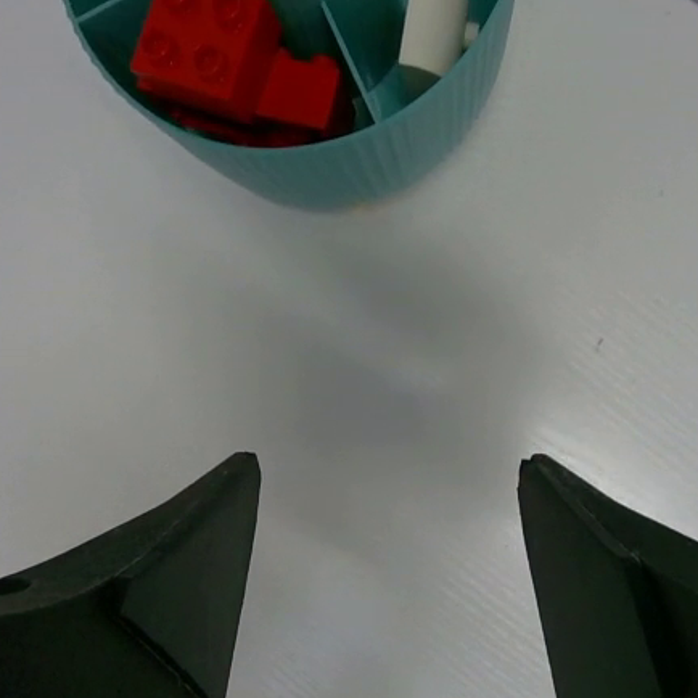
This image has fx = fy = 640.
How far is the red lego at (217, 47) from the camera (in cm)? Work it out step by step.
Real size ≈ 3.7 cm
Edges: (146, 23), (271, 65)
Apparent size = √((271 − 146)² + (65 − 23)²) = 132 px
Depth = focal length × real size / apparent size = 640 × 3.7 / 132 = 17.9 cm
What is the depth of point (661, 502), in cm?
27.1
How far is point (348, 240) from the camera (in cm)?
28.3
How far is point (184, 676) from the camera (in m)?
0.095
